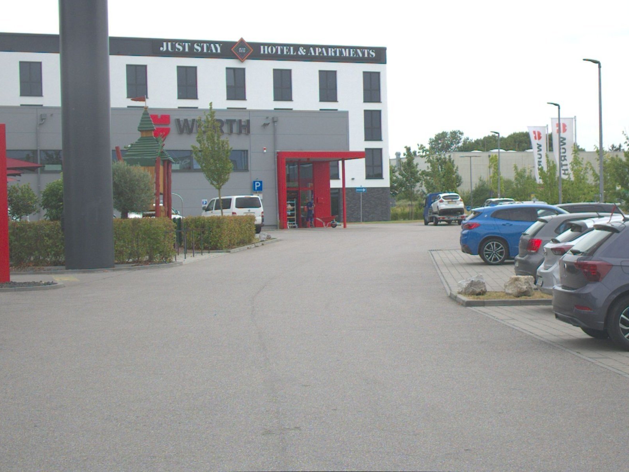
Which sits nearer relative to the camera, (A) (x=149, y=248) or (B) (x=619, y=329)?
(B) (x=619, y=329)

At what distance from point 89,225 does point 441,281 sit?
9.82 metres

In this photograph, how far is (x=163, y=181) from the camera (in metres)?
42.9

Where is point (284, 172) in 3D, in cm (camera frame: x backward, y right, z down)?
(-7613, -172, -354)

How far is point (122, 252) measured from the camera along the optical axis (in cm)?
3353

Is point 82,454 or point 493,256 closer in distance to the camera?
point 82,454

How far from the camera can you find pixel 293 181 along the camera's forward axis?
250ft

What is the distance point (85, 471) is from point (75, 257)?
27.1 meters

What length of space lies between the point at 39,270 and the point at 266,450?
78.0 ft

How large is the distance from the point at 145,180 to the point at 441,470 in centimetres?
3466

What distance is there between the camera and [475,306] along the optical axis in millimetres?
21685

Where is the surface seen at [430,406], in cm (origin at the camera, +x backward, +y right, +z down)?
(-1083, 93, 137)

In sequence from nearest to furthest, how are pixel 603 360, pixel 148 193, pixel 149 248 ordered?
1. pixel 603 360
2. pixel 149 248
3. pixel 148 193

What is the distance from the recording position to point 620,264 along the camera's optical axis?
14.5m

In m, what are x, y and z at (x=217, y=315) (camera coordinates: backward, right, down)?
(-20.38, -1.47, 1.19)

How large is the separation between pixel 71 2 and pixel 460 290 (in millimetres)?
13428

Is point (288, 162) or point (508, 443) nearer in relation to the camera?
point (508, 443)

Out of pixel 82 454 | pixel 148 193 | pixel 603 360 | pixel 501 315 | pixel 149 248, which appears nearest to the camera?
pixel 82 454

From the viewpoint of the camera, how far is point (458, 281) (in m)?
28.1

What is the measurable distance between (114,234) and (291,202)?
42.9 meters

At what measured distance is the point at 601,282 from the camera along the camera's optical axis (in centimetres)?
1460

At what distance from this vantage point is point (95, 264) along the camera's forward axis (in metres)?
33.3

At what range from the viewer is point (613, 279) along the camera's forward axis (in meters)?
14.5
